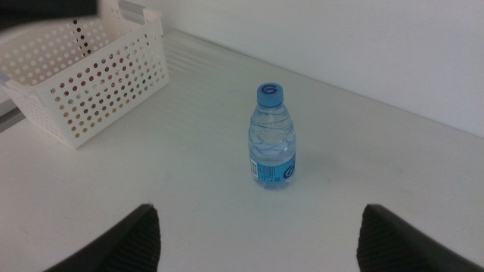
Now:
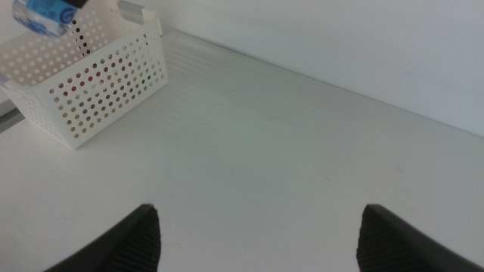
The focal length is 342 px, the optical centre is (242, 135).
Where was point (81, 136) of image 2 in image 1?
[82, 135]
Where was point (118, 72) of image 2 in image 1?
[119, 72]
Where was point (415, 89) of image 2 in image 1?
[415, 90]
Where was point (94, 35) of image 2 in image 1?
[94, 35]
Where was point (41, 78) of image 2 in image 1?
[42, 77]
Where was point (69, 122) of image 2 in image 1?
[70, 121]
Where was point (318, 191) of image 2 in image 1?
[318, 191]
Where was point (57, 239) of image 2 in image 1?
[58, 239]
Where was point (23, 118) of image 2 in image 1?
[23, 117]
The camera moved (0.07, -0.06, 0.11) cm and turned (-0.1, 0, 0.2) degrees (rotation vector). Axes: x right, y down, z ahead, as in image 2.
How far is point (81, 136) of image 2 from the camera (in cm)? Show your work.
In image 1: (82, 135)
Lens distortion: small
Corrected for the turn = (82, 135) rotated by (0.1, 0, -0.2) degrees = (82, 135)
Disparity in x = 82 − 81 = 1 px, too small to triangulate
Depth by eye ≈ 59.1 cm
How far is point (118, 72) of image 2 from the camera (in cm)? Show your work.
In image 1: (119, 72)
Lens distortion: small
Corrected for the turn = (119, 72) rotated by (0.1, 0, -0.2) degrees = (119, 72)
Disparity in x = 119 − 118 = 1 px, too small to triangulate
Depth by eye ≈ 58.5 cm
